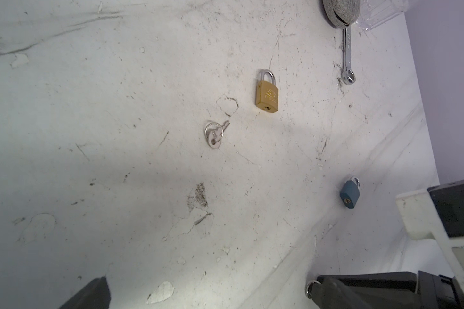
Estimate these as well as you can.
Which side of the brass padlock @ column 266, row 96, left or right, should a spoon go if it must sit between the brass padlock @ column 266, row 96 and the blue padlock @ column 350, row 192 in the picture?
right
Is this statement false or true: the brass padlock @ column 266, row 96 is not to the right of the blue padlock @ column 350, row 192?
true
